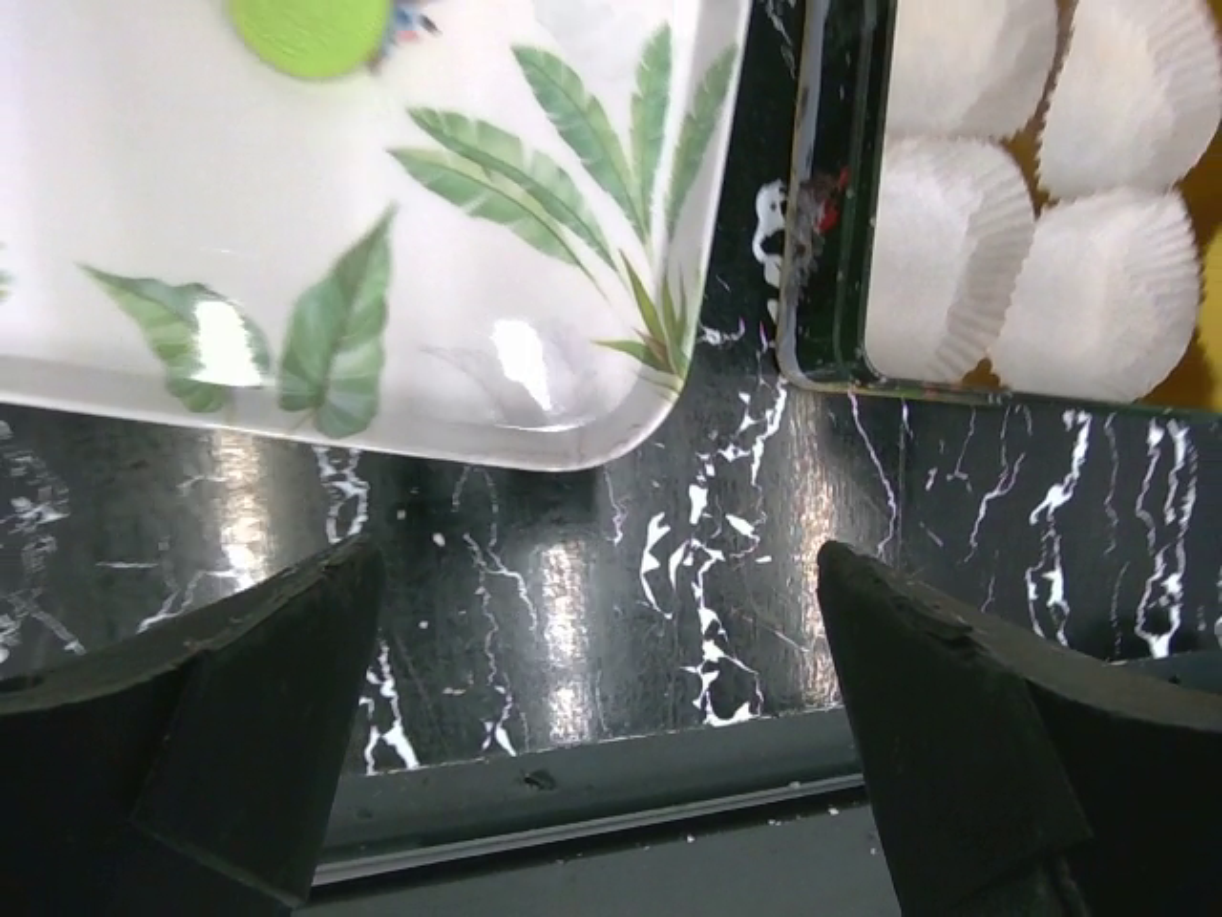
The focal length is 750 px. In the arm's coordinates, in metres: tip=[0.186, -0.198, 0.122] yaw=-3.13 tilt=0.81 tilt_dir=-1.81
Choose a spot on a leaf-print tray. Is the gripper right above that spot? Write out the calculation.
Leaf-print tray: at (440, 249)
Going straight down, the gripper lands at: (525, 493)
Offset right in the picture ≈ -0.028 m
Offset up in the picture ≈ 0.080 m
Picture right, in the arm's axes = (cos(yaw), sin(yaw)) = (cos(-3.13), sin(-3.13)) = (-1.000, -0.012)
Picture up, in the arm's axes = (-sin(yaw), cos(yaw)) = (0.012, -1.000)
Move = offset right × picture right + offset up × picture up = -0.028 × (-1.000, -0.012) + 0.080 × (0.012, -1.000) = (0.029, -0.080) m
New position = tip + move = (0.186, -0.198) + (0.029, -0.080) = (0.215, -0.278) m
Distance to move = √(0.029² + (-0.080)²) = 0.085 m
Lined up (within 0.02 m)? 0.085 ≥ 0.02, so no
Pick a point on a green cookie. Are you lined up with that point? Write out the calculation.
Green cookie: at (316, 39)
Going straight down, the gripper lands at: (525, 493)
Offset right in the picture ≈ -0.063 m
Offset up in the picture ≈ 0.136 m
Picture right, in the arm's axes = (cos(yaw), sin(yaw)) = (cos(-3.13), sin(-3.13)) = (-1.000, -0.012)
Picture up, in the arm's axes = (-sin(yaw), cos(yaw)) = (0.012, -1.000)
Move = offset right × picture right + offset up × picture up = -0.063 × (-1.000, -0.012) + 0.136 × (0.012, -1.000) = (0.065, -0.135) m
New position = tip + move = (0.186, -0.198) + (0.065, -0.135) = (0.251, -0.333) m
Distance to move = √(0.065² + (-0.135)²) = 0.150 m
Lined up (within 0.02 m)? 0.150 ≥ 0.02, so no
